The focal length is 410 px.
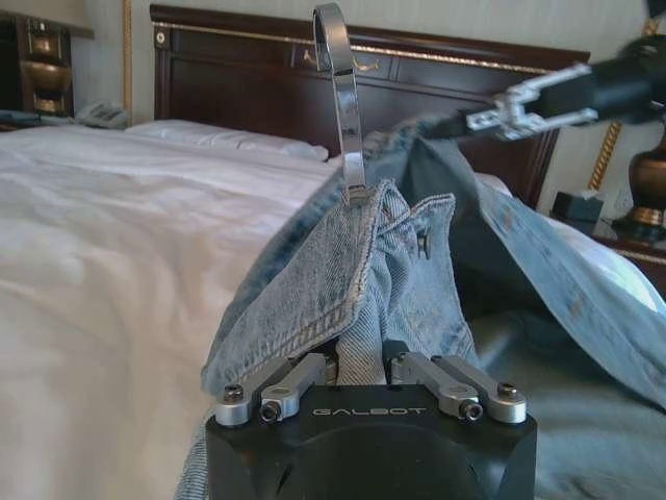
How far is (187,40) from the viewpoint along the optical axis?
195.9cm

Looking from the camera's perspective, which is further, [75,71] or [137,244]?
[75,71]

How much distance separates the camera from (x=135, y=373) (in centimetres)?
34.4

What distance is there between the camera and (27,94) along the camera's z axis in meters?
2.15

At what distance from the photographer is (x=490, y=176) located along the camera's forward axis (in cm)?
166.6

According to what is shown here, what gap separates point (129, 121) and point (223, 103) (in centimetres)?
54.8

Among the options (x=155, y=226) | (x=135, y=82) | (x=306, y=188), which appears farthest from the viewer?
(x=135, y=82)

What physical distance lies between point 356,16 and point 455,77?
0.51 metres

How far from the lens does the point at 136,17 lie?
2037 mm

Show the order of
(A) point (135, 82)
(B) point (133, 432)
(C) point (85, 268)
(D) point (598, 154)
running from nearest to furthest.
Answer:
(B) point (133, 432) < (C) point (85, 268) < (D) point (598, 154) < (A) point (135, 82)

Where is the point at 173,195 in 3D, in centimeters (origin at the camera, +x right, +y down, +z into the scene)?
(-33.2, -12.7, 83.8)

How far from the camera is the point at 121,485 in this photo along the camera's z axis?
24.9 cm

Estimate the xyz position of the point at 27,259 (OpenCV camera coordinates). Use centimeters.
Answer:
(-35.9, 0.3, 47.5)

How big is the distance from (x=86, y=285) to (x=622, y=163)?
6.380 feet

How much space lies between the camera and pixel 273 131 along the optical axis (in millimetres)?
1984

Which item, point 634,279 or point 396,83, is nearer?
point 634,279

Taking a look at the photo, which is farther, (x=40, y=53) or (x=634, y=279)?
(x=40, y=53)

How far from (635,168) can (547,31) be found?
2.127ft

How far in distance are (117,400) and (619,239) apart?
1578 millimetres

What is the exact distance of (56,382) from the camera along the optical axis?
0.30 metres

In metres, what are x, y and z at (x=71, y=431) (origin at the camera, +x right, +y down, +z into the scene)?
(-0.174, 0.115, 0.269)

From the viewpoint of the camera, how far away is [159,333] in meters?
0.41

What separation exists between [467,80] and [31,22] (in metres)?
1.99
